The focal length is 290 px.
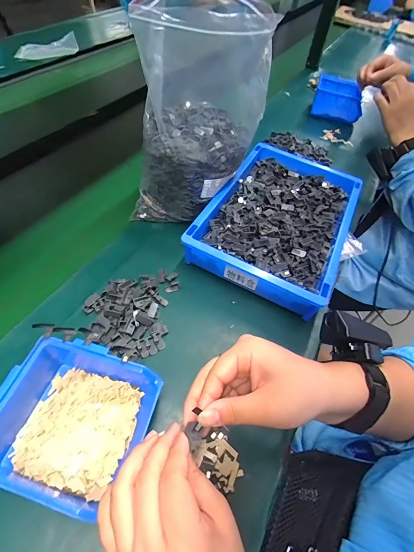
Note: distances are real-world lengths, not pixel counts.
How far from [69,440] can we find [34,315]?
0.170 m

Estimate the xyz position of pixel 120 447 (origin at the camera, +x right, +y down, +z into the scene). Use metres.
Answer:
(-0.086, 0.170, 0.295)

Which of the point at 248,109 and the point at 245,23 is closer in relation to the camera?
the point at 245,23

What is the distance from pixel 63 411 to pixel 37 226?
1.077 feet

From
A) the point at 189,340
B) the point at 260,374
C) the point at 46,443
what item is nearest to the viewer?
the point at 260,374

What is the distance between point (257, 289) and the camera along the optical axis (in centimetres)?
41.8

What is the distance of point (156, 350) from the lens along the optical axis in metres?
0.375

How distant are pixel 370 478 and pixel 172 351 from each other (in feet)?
0.779

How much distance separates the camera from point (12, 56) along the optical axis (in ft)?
3.145

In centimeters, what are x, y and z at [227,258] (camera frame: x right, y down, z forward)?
(2.8, -2.4, 38.9)

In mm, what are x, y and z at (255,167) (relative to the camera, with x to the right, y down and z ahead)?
(94, -211, 557)

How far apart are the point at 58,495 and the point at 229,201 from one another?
1.422ft

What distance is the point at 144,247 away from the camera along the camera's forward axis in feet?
1.589

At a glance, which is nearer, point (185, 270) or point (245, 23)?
point (245, 23)

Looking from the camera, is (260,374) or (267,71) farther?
(267,71)

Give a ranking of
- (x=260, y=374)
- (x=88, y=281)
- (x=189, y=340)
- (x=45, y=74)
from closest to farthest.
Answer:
1. (x=260, y=374)
2. (x=189, y=340)
3. (x=88, y=281)
4. (x=45, y=74)

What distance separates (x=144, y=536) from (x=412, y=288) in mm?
752

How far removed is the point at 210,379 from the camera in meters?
0.240

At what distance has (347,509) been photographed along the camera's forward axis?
10.07 inches

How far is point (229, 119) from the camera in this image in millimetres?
470

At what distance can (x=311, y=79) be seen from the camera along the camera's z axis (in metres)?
0.975

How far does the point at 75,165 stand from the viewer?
0.699 metres

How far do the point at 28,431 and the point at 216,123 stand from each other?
0.465 meters
